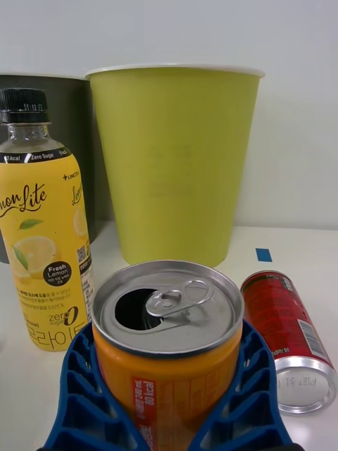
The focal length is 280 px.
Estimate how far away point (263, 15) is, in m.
0.36
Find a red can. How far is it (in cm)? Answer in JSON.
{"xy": [289, 335], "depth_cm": 18.7}
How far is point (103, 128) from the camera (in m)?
0.30
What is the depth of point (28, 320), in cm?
22.9
